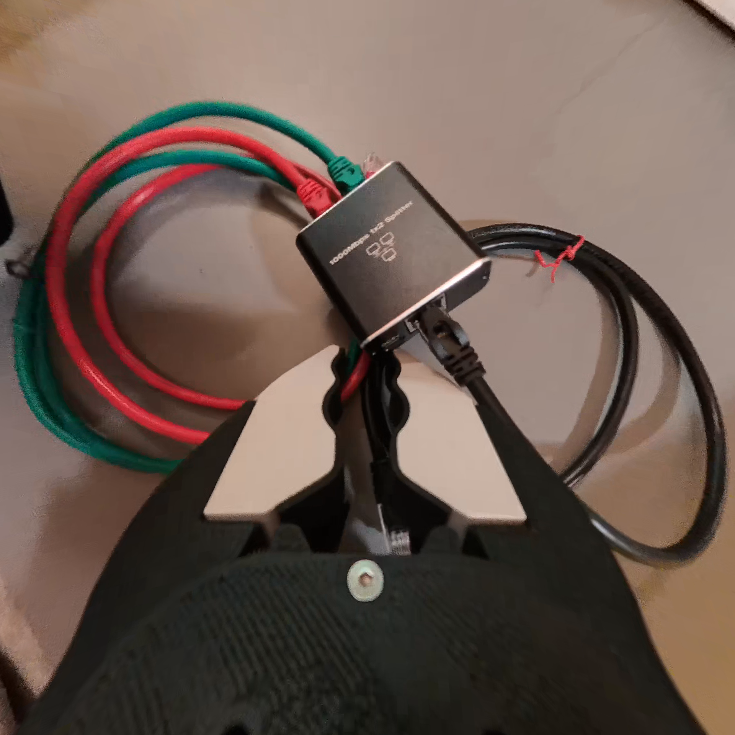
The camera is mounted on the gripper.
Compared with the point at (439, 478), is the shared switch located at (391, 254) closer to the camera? no
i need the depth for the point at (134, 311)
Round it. Maybe 0.16 m.
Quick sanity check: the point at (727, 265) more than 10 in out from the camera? no
